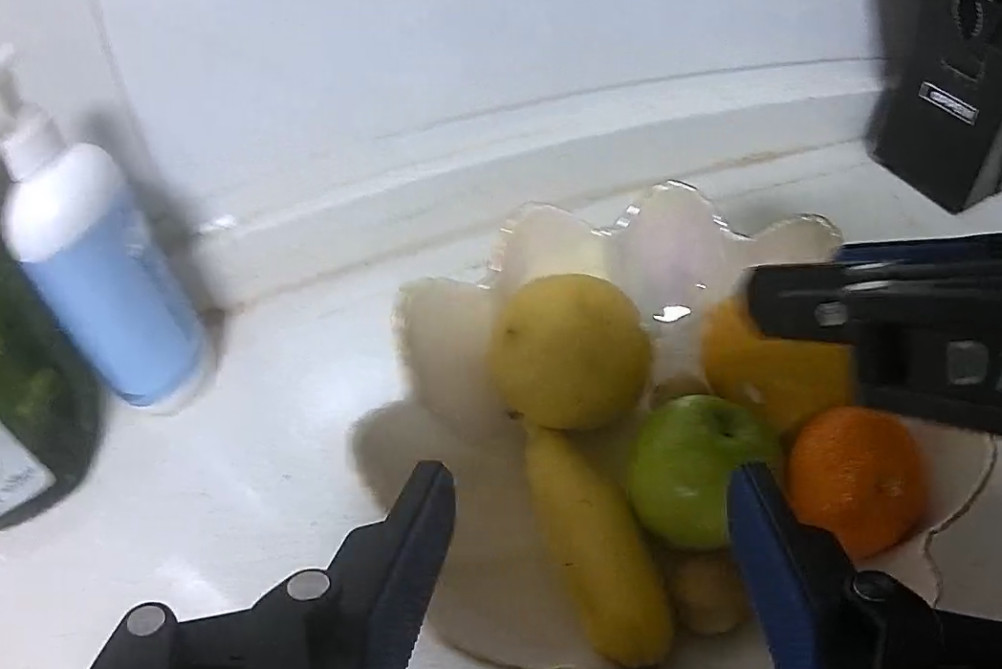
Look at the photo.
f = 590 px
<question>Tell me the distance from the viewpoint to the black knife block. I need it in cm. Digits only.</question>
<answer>30.6</answer>
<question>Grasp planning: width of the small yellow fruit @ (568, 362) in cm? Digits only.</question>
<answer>5.5</answer>
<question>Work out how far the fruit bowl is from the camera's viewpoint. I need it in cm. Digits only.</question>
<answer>14.6</answer>
